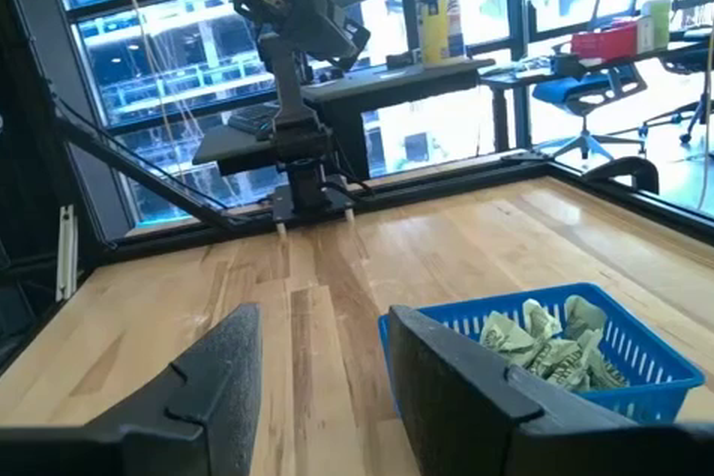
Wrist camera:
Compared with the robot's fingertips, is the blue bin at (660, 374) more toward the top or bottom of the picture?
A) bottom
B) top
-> A
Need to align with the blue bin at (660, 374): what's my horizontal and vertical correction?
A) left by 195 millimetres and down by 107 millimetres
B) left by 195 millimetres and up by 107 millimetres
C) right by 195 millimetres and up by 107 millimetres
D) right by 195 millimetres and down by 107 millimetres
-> D
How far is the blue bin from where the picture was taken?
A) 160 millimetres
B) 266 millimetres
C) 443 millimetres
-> B
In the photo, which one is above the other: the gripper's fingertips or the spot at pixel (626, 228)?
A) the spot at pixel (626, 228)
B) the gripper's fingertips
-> A
